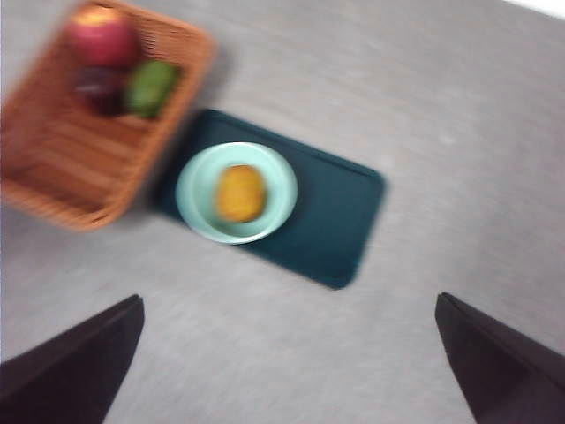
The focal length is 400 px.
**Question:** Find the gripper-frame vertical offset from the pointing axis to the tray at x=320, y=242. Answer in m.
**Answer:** down by 0.136

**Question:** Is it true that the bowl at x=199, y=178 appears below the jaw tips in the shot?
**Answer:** no

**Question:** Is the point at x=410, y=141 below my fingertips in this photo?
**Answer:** no

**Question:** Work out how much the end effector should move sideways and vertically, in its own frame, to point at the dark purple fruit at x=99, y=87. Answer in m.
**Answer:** left by 0.223 and up by 0.037

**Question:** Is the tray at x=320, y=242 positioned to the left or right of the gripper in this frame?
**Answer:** right

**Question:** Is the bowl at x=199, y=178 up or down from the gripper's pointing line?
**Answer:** down

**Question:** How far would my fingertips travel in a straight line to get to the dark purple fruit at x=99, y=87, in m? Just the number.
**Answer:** 0.448

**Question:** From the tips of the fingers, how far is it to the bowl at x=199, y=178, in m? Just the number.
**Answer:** 0.359

